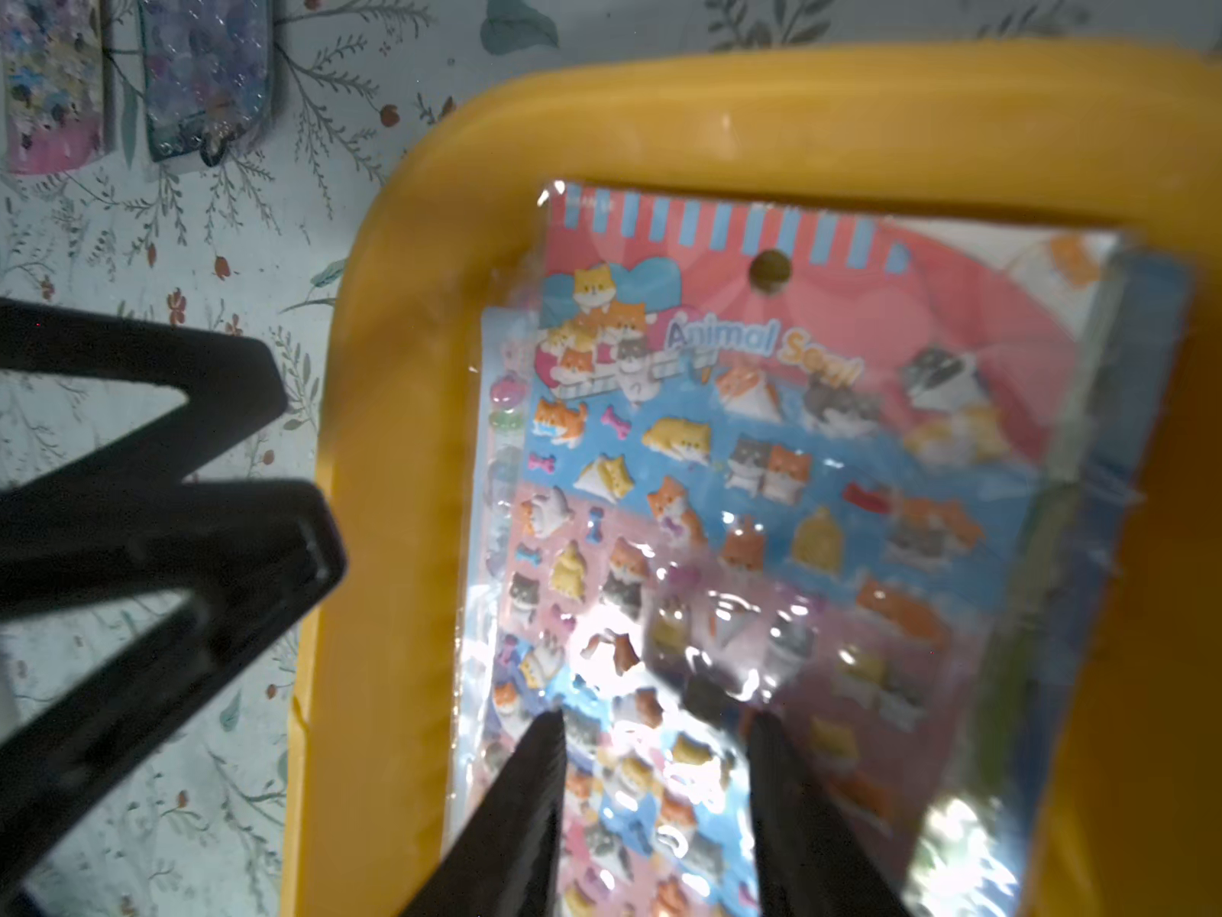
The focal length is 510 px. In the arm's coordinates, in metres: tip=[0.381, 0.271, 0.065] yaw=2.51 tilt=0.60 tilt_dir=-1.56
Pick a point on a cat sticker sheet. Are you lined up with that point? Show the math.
Cat sticker sheet: at (793, 396)
Going straight down, the gripper lands at: (682, 717)
Gap right in the picture ~ 0.022 m
Gap up in the picture ~ 0.060 m
Picture right, in the arm's axes = (cos(yaw), sin(yaw)) = (cos(2.51), sin(2.51)) = (-0.807, 0.590)
Picture up, in the arm's axes = (-sin(yaw), cos(yaw)) = (-0.590, -0.807)
Move = gap right * picture right + gap up * picture up = 0.022 * (-0.807, 0.590) + 0.060 * (-0.590, -0.807) = (-0.053, -0.035) m
New position = tip + move = (0.381, 0.271) + (-0.053, -0.035) = (0.328, 0.236) m
Length of the move = sqrt((-0.053)**2 + (-0.035)**2) = 0.064 m
Lined up (within 0.02 m)? 0.064 >= 0.02, so no
